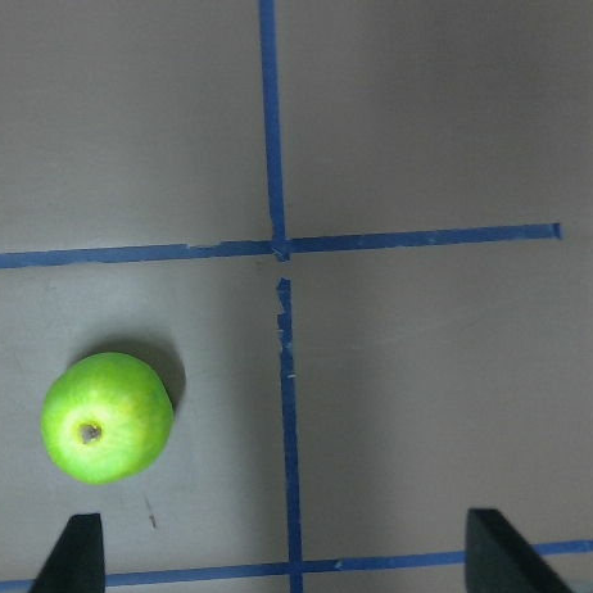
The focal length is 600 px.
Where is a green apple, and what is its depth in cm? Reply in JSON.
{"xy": [107, 422], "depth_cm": 35.4}
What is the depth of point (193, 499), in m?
0.433
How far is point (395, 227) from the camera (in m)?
0.402
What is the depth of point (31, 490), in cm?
42.8
